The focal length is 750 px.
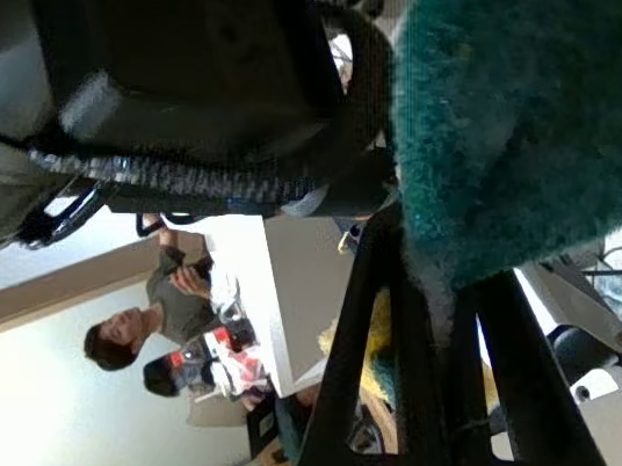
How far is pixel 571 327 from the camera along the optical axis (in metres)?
0.465

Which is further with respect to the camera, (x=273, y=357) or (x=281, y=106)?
(x=273, y=357)

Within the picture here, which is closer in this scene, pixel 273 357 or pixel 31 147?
pixel 31 147

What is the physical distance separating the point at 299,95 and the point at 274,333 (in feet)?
5.298

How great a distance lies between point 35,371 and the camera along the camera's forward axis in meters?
3.818

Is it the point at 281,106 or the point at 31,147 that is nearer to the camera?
the point at 281,106

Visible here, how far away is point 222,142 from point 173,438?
4599 mm

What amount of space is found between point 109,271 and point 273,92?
149.11 inches

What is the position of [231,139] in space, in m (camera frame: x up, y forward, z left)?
(0.017, 0.141, 0.015)

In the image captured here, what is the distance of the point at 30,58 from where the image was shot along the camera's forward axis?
0.505ft

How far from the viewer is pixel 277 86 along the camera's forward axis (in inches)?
5.51

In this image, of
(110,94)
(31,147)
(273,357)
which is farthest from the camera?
(273,357)

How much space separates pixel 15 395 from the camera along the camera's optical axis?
3.865 metres

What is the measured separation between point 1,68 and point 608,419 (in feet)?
1.252

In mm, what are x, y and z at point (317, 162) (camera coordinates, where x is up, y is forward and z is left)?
(14, 153, -1)

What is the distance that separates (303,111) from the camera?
0.469 ft

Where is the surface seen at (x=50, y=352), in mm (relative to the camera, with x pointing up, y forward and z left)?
(-597, 3786, 1298)

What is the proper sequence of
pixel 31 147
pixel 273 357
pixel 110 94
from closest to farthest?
pixel 110 94, pixel 31 147, pixel 273 357

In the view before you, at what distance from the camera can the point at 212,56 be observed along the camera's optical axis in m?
0.133

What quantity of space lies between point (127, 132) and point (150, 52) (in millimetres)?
15

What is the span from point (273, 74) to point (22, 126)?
0.202 ft

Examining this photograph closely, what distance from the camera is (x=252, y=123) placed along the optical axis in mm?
138

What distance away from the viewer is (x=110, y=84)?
0.121 meters
